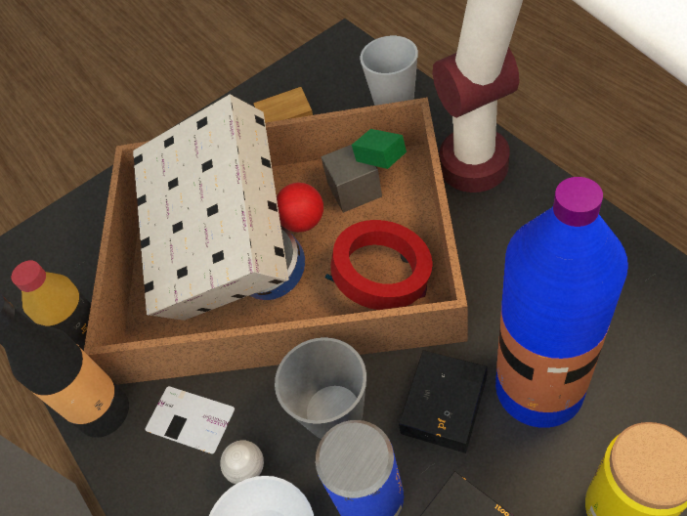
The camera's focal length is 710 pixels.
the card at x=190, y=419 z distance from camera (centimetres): 75.9
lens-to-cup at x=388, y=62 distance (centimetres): 95.4
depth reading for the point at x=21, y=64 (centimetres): 226.9
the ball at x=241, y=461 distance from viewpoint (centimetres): 68.2
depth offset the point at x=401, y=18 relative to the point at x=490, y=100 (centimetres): 135.6
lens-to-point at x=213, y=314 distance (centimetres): 82.8
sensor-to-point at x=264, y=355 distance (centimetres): 76.1
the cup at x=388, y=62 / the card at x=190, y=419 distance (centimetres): 52.9
